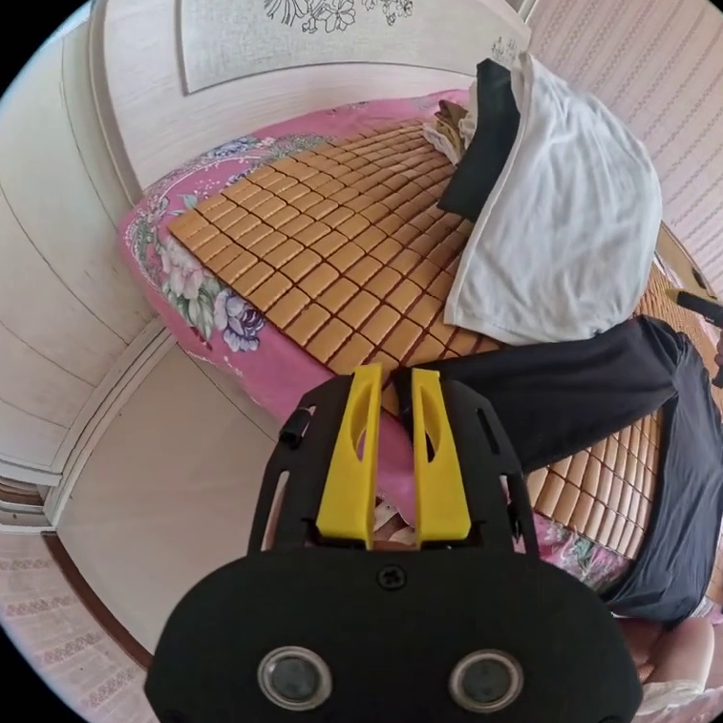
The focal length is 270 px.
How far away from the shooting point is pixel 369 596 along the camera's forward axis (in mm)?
42

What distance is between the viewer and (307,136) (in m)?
0.431

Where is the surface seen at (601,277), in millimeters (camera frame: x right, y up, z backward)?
(283, 105, -230)

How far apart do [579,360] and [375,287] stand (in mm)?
272

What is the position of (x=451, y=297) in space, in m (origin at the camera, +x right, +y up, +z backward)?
(0.095, 0.069, -0.274)

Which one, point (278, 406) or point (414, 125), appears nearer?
point (278, 406)

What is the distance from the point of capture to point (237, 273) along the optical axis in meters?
0.275

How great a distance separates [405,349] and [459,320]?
0.222ft

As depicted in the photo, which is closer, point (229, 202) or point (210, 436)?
point (229, 202)

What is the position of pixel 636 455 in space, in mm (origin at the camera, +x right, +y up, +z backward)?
(378, -133, -232)

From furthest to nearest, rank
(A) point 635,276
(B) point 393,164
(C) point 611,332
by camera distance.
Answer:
(B) point 393,164
(C) point 611,332
(A) point 635,276

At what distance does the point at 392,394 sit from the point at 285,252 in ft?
0.650

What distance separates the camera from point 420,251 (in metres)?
0.316

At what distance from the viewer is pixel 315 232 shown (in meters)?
0.307

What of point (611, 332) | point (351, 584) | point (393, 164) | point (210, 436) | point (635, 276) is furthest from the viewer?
point (210, 436)

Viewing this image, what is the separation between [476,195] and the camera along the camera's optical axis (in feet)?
0.871

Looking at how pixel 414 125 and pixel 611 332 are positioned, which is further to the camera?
pixel 414 125

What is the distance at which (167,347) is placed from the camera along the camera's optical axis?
0.869m

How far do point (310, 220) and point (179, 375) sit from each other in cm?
80.9

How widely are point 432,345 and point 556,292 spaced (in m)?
0.165

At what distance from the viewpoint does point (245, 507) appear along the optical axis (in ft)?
2.283

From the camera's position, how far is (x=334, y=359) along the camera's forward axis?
25.1cm

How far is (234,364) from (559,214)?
0.405m
